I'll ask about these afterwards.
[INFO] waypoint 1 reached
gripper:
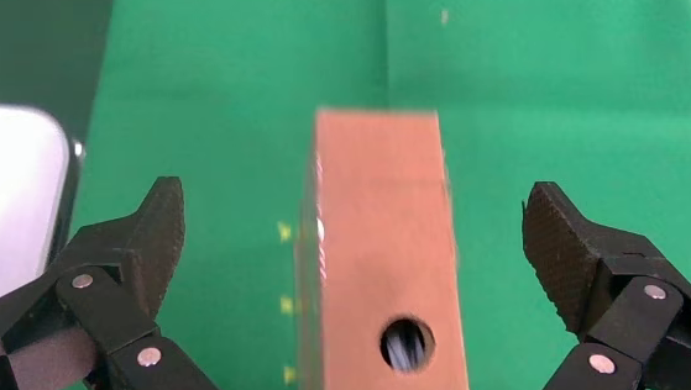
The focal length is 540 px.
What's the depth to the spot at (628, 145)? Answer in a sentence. That's 444 mm.
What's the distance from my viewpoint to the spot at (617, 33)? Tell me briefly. Depth: 472 mm.
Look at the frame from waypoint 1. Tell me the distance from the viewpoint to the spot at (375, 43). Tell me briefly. Depth: 473 mm.
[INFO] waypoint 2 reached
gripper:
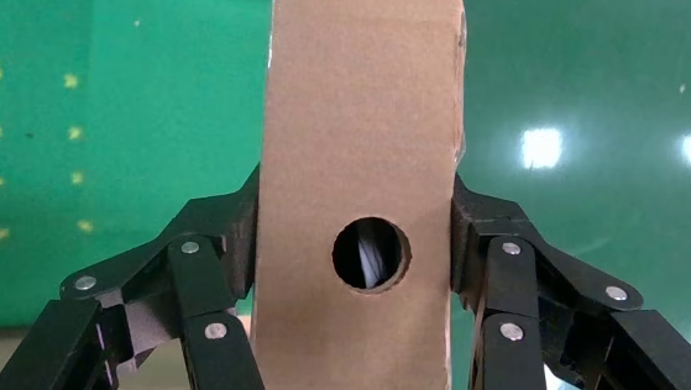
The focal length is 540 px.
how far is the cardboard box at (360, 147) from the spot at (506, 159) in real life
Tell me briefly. Roughly 609 mm.
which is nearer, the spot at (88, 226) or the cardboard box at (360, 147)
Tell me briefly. Should be the cardboard box at (360, 147).
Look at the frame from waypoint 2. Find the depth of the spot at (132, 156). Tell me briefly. Roughly 554 mm.
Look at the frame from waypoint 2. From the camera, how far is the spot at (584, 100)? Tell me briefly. Close to 747 mm.
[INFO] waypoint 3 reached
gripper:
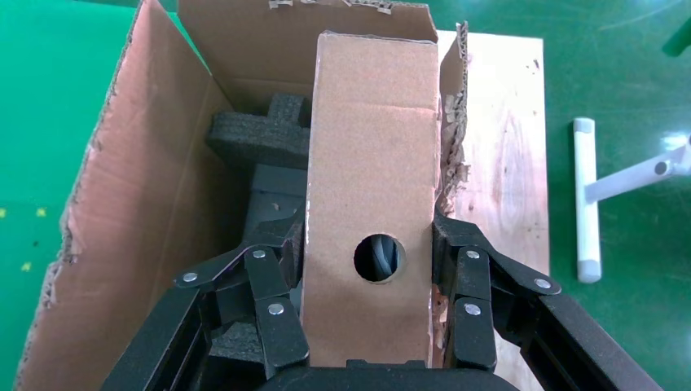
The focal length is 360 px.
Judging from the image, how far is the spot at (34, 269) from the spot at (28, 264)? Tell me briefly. 11 mm or so.
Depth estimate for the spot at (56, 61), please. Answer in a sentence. The depth is 515 mm.
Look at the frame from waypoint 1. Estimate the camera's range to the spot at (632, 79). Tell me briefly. 459 mm, roughly.
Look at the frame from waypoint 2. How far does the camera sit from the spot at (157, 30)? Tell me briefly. Depth: 561 mm.
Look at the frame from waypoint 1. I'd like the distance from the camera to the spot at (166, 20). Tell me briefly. Somewhere near 480 mm.
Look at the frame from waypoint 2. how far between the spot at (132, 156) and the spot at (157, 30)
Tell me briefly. Roughly 138 mm.
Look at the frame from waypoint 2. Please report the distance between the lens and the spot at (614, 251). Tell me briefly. 763 mm.
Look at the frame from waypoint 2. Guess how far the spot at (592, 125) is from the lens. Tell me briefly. Approximately 752 mm.
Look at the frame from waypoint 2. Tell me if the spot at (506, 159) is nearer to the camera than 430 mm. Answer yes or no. no
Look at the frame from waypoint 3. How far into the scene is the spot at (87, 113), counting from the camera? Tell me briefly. Estimated at 504 mm.
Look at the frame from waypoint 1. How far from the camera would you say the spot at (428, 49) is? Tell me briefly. About 469 mm from the camera.
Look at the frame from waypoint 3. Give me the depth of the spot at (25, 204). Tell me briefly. Approximately 481 mm.
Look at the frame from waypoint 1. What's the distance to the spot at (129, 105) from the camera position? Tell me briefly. About 456 mm.
